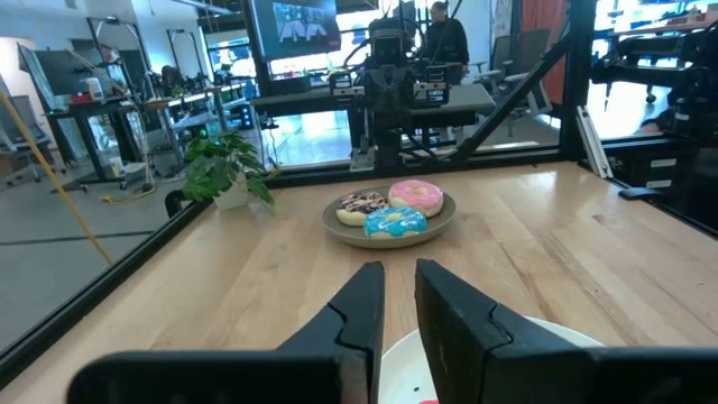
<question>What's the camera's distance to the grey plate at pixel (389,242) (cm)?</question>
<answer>44.2 cm</answer>
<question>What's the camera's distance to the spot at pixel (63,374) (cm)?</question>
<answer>31.9 cm</answer>
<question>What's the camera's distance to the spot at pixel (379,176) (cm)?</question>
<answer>71.2 cm</answer>
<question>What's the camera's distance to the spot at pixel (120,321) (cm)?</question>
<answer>38.0 cm</answer>
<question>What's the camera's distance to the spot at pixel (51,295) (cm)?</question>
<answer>181.9 cm</answer>
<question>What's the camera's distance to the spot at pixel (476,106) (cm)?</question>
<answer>105.0 cm</answer>
